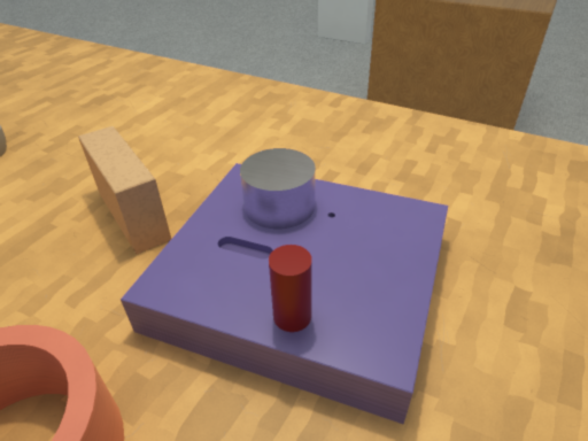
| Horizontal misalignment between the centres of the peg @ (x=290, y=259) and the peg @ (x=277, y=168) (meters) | 0.099 |
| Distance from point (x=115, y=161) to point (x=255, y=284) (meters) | 0.146 |
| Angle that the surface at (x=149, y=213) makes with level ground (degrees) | 90 |
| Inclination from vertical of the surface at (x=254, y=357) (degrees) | 0 |
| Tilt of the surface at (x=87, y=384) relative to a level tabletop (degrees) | 0 |
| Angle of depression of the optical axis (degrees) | 41 |
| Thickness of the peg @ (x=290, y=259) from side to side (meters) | 0.021 |
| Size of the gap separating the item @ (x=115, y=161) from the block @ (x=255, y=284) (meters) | 0.024 |
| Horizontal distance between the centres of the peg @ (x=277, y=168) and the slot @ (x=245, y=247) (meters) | 0.048 |
